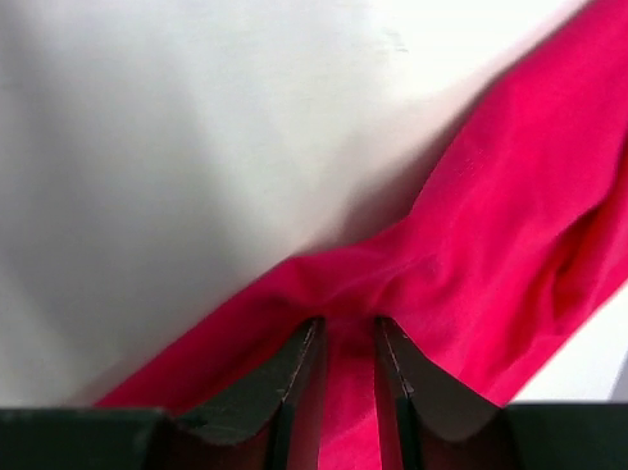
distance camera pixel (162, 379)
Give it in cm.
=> 11.8
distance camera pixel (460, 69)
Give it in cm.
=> 13.9
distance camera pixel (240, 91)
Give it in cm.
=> 10.2
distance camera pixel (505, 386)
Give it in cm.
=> 22.6
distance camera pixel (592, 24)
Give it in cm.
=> 16.1
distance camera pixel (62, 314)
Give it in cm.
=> 10.0
